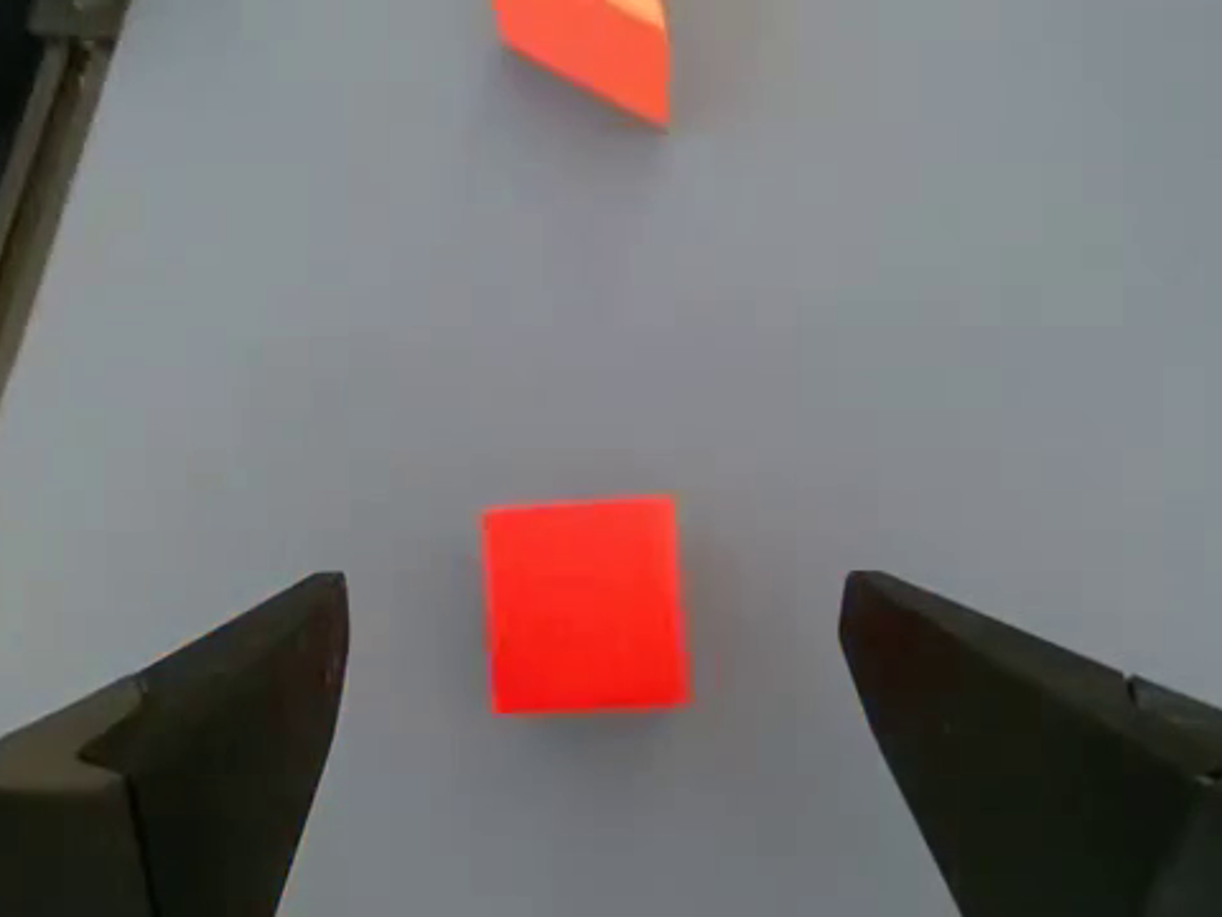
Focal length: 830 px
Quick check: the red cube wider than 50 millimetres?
No.

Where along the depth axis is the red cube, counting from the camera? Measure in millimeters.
126 millimetres.

